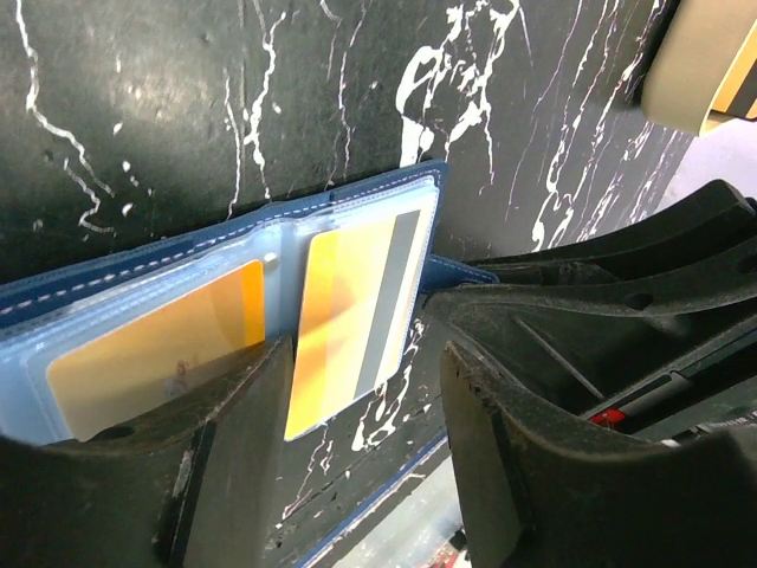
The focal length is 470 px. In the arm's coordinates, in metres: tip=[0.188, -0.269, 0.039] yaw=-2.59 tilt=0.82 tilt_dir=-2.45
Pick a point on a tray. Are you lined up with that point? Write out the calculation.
Tray: at (709, 71)
Where the gripper would land if lowered straight down: (337, 325)
Error right in the image: about 0.265 m
Error up in the image: about 0.025 m
Image right, in the arm's axes = (cos(yaw), sin(yaw)) = (cos(-2.59), sin(-2.59)) = (-0.852, -0.524)
Image up, in the arm's axes = (-sin(yaw), cos(yaw)) = (0.524, -0.852)
Move = error right * image right + error up * image up = 0.265 * (-0.852, -0.524) + 0.025 * (0.524, -0.852) = (-0.213, -0.160) m
Goal = tip + move = (0.188, -0.269) + (-0.213, -0.160) = (-0.025, -0.429) m
Length of the move = sqrt((-0.213)^2 + (-0.160)^2) = 0.266 m
Lined up (within 0.02 m)? 0.266 >= 0.02, so no
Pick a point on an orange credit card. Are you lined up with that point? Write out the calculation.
Orange credit card: at (153, 354)
Where the gripper would land if lowered straight down: (337, 325)
Error right in the image: about -0.054 m
Error up in the image: about 0.034 m (as if seen from straight overhead; perspective puts the point's pixel below the landing spot)
Image right, in the arm's axes = (cos(yaw), sin(yaw)) = (cos(-2.59), sin(-2.59)) = (-0.852, -0.524)
Image up, in the arm's axes = (-sin(yaw), cos(yaw)) = (0.524, -0.852)
Move = error right * image right + error up * image up = -0.054 * (-0.852, -0.524) + 0.034 * (0.524, -0.852) = (0.064, -0.001) m
Goal = tip + move = (0.188, -0.269) + (0.064, -0.001) = (0.252, -0.270) m
Length of the move = sqrt(0.064^2 + (-0.001)^2) = 0.064 m
Lined up (within 0.02 m)? 0.064 >= 0.02, so no
